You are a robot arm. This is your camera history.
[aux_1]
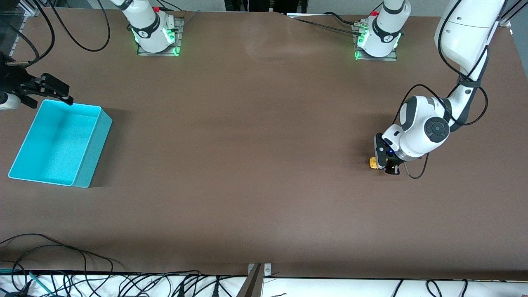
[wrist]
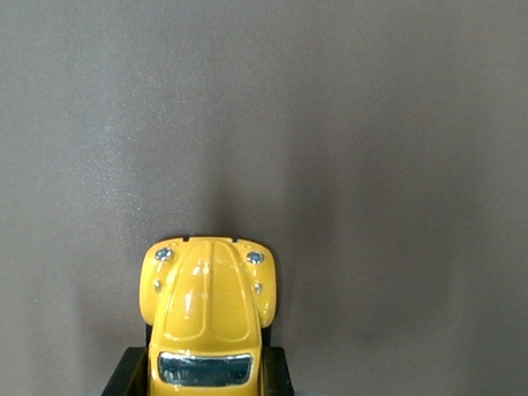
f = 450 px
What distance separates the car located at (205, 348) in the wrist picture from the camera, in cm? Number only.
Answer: 13.6
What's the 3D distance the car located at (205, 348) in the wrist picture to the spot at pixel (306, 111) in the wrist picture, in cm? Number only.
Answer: 8.7
